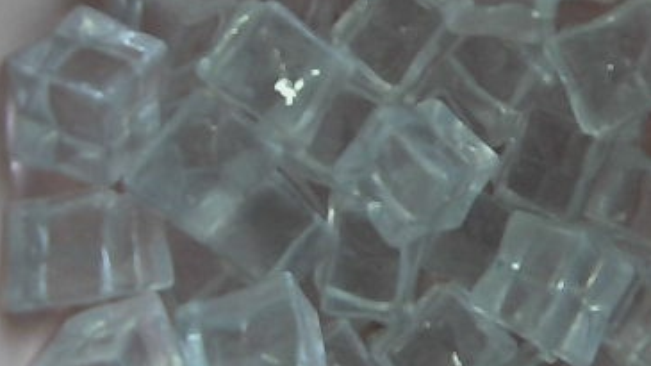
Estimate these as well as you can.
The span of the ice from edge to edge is 2.9cm.
